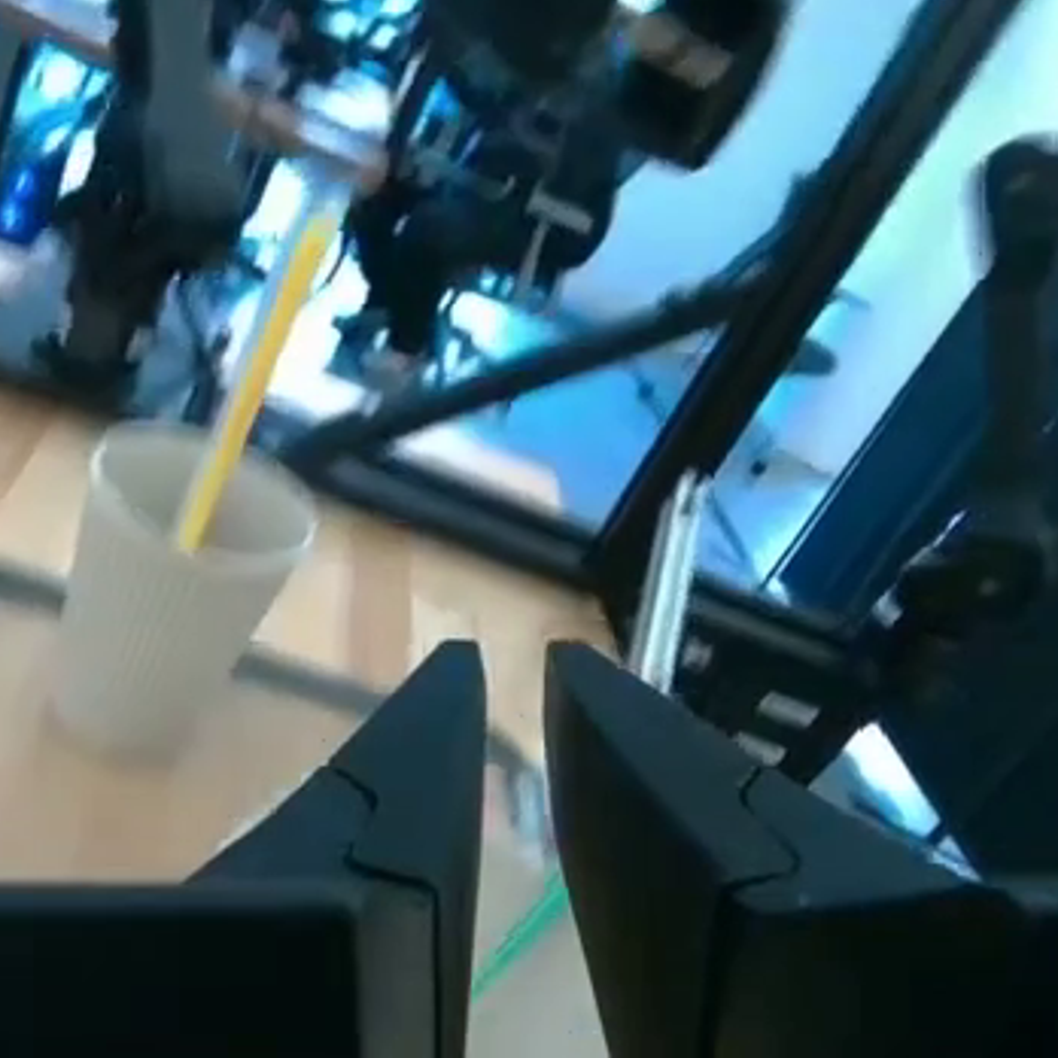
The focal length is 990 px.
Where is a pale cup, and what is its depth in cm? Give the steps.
Position in the image: (168, 621)
Edges: (77, 544), (247, 646)
Apparent span = sqrt((247 - 77)**2 + (646 - 544)**2) = 198 px
Real span ~ 7.2 cm
Depth = focal length * real span / apparent span = 990 * 7.2 / 198 = 36.0 cm
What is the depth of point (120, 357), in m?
0.603
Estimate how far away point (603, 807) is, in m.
0.082
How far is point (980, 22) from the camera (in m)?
0.487
